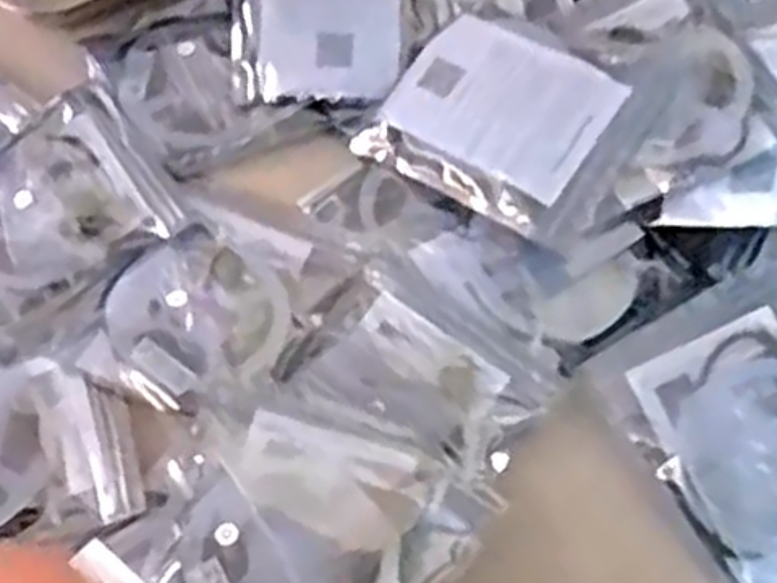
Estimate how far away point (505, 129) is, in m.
0.61
